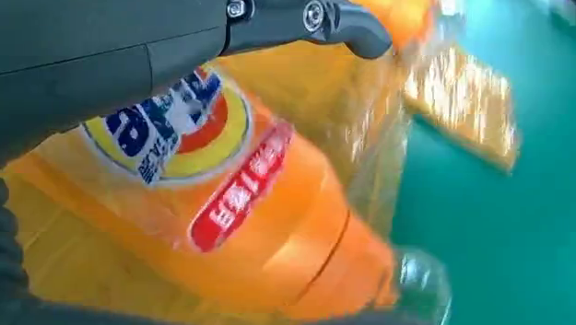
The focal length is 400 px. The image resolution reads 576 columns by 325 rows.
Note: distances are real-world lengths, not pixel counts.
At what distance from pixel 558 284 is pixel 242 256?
0.726 feet

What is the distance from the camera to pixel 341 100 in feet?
0.77

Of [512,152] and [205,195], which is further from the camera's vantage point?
[512,152]

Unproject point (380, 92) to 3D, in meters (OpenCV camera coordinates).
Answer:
(0.058, -0.045, 0.252)

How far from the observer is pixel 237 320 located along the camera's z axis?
16.0cm

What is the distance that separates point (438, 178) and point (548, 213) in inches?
3.53

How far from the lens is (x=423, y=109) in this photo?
0.26 m

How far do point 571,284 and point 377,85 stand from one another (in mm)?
172

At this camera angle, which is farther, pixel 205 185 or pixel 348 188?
pixel 348 188

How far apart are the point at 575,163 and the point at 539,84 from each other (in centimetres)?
7.4

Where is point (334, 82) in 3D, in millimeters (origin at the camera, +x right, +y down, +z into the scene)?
(28, -49, 239)

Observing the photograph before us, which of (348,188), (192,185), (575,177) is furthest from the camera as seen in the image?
(575,177)

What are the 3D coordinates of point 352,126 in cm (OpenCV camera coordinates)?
(3.7, -2.1, 23.0)

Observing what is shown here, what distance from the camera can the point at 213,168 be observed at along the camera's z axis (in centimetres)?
12.2

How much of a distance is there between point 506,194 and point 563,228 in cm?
4.7

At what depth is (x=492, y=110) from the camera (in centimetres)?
29.3

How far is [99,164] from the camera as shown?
0.12 m

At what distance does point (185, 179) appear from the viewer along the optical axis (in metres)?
0.12

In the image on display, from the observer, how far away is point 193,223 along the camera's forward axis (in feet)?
0.40

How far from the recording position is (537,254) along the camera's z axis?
25.2 cm

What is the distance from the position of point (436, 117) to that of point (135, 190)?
210 mm

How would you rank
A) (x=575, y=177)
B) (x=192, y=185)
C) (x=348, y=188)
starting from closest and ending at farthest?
(x=192, y=185) → (x=348, y=188) → (x=575, y=177)

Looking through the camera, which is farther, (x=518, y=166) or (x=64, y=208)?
(x=518, y=166)
